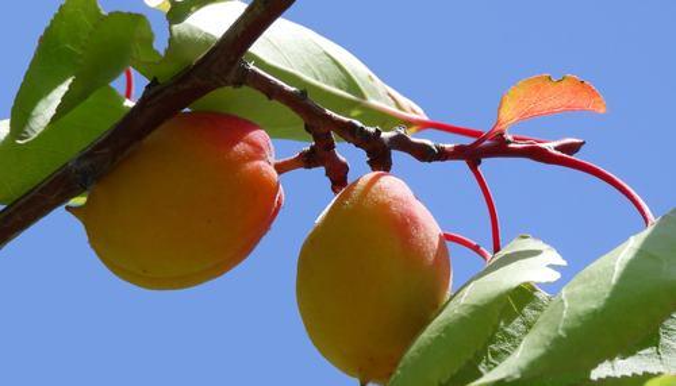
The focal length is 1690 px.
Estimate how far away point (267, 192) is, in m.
0.40
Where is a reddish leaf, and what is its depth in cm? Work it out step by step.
Position in the image: (544, 100)
Edges: (477, 141), (595, 89)
Size in the image = sqrt((595 - 477)^2 + (141 - 89)^2) = 129 px
Physical size: about 3.2 cm
Depth = focal length * physical size / size in the image = 1690 * 3.2 / 129 = 41.9 cm
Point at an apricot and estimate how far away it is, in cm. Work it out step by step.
Position in the image: (184, 201)
Edges: (100, 258), (271, 145)
Size in the image = sqrt((271 - 100)^2 + (258 - 145)^2) = 205 px
Physical size: about 4.7 cm
Depth = focal length * physical size / size in the image = 1690 * 4.7 / 205 = 38.7 cm
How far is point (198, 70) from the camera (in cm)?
37.9
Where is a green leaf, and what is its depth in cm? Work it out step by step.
Position in the image: (108, 56)
Edges: (53, 119), (145, 18)
Size in the image = sqrt((145 - 53)^2 + (119 - 18)^2) = 137 px
Physical size: about 3.1 cm
Depth = focal length * physical size / size in the image = 1690 * 3.1 / 137 = 38.2 cm
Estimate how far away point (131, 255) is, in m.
0.39
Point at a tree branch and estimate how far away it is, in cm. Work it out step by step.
Position in the image: (399, 135)
Edges: (239, 81), (575, 151)
Size in the image = sqrt((575 - 239)^2 + (151 - 81)^2) = 343 px
Physical size: about 8.2 cm
Depth = focal length * physical size / size in the image = 1690 * 8.2 / 343 = 40.4 cm
